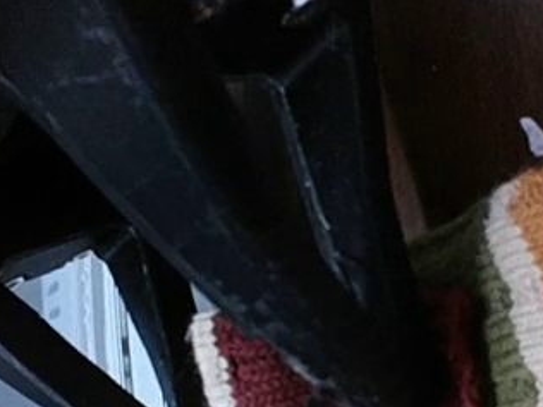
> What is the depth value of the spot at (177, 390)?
4.4 in
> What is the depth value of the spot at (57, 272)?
9.4 in
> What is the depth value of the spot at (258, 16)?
3.0 in
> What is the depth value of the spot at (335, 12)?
3.3 in
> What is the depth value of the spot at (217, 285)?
2.6 in
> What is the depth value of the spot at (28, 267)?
4.2 in
